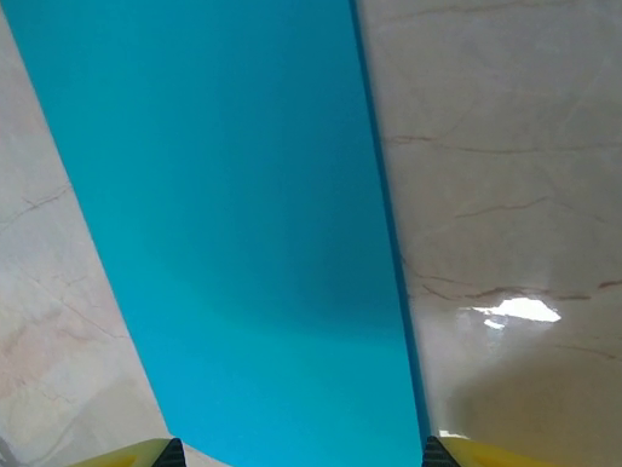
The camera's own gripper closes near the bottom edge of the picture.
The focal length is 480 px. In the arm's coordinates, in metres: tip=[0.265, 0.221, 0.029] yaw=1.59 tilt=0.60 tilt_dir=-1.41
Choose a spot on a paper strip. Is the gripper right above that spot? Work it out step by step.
Paper strip: at (242, 232)
Where the gripper would land: (353, 399)
Offset right in the image ≈ -0.028 m
Offset up in the image ≈ 0.035 m
Image right, in the arm's axes = (cos(yaw), sin(yaw)) = (cos(1.59), sin(1.59)) = (-0.019, 1.000)
Image up, in the arm's axes = (-sin(yaw), cos(yaw)) = (-1.000, -0.019)
Move = offset right × image right + offset up × image up = -0.028 × (-0.019, 1.000) + 0.035 × (-1.000, -0.019) = (-0.034, -0.029) m
Target = tip + move = (0.265, 0.221) + (-0.034, -0.029) = (0.231, 0.192) m
Length of the move = √((-0.034)² + (-0.029)²) = 0.045 m
Lined up (within 0.02 m)? 0.045 ≥ 0.02, so no
